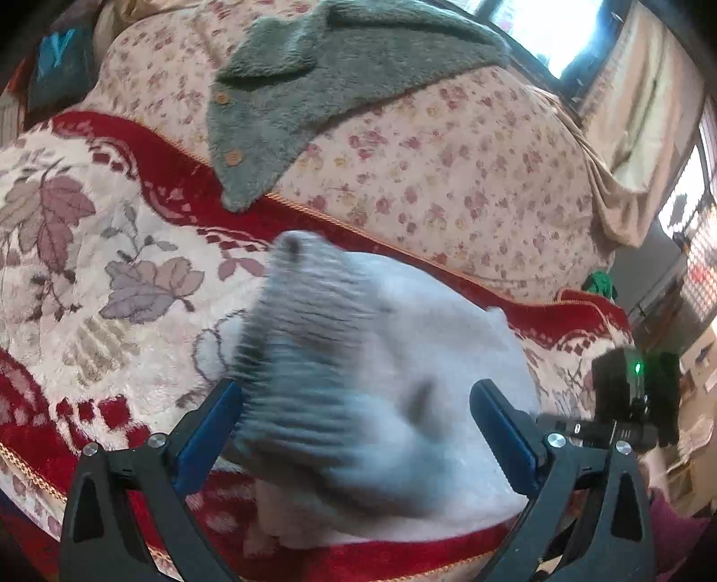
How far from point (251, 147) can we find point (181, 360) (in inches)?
13.36

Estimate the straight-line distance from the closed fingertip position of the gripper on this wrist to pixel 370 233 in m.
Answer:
0.38

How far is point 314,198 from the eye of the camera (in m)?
0.44

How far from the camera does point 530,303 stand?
2.027ft

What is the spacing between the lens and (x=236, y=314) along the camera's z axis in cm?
26.1

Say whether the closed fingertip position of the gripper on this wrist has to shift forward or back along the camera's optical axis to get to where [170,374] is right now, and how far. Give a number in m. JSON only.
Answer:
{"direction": "forward", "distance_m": 0.055}

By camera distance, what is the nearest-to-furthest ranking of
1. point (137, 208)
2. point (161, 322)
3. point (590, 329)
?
point (161, 322), point (137, 208), point (590, 329)

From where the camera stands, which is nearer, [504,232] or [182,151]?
[182,151]

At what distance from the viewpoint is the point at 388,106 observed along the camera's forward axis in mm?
417

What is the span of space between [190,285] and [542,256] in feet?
2.50

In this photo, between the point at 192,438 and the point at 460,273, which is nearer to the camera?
the point at 192,438

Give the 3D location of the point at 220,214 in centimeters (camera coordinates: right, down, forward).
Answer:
(-21.4, -13.6, 38.1)

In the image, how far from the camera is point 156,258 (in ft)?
0.91

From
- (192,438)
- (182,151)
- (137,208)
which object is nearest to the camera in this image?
(192,438)

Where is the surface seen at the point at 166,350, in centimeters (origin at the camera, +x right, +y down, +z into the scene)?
(-16.8, 4.4, 19.9)

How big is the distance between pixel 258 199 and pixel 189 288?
0.21 metres

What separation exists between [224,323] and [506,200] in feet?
1.99

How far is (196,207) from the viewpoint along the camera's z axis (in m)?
0.36

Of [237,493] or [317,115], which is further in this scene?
[317,115]

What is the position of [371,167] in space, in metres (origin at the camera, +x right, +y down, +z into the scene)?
(0.026, -0.236, 0.445)

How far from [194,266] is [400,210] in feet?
1.16

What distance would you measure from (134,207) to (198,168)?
130mm

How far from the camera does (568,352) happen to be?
0.53m

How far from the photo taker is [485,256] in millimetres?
545

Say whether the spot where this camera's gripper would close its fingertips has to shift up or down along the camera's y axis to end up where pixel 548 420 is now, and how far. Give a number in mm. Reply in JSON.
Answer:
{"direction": "down", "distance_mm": 65}

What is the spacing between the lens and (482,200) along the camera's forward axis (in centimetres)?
51.3

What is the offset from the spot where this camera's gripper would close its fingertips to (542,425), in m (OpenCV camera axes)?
(0.153, 0.067, 0.041)
